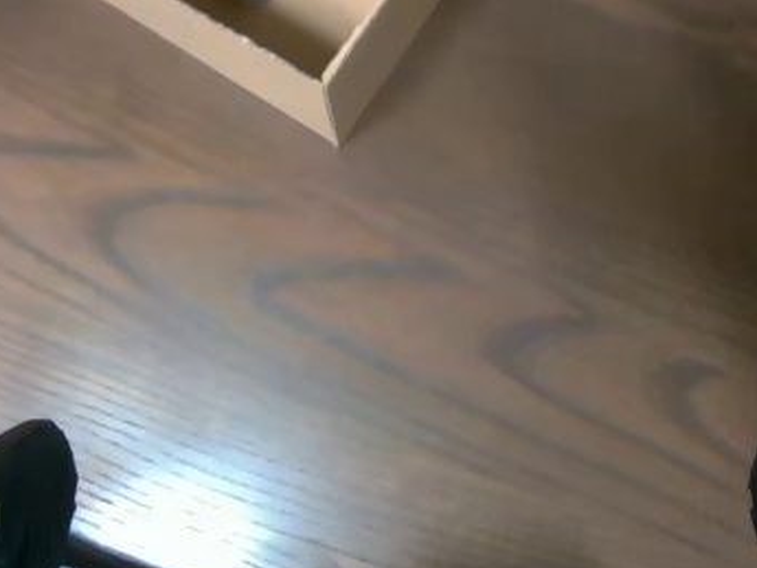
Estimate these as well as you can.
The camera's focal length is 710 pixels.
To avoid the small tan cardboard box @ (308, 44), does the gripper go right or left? right
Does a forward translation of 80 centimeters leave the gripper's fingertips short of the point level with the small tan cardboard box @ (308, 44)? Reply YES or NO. NO
